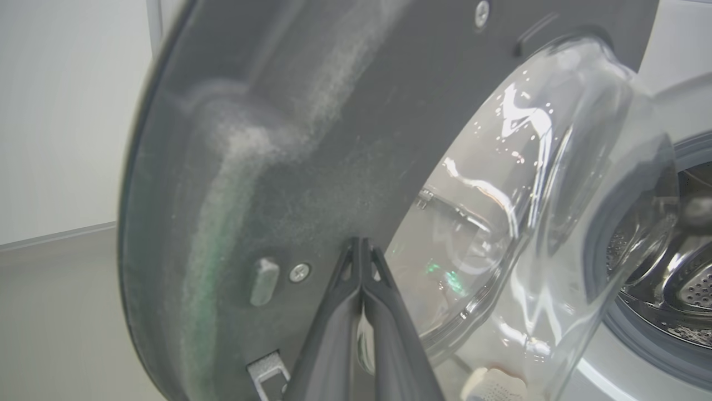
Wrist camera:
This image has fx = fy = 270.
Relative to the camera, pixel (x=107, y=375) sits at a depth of 46.3 cm.
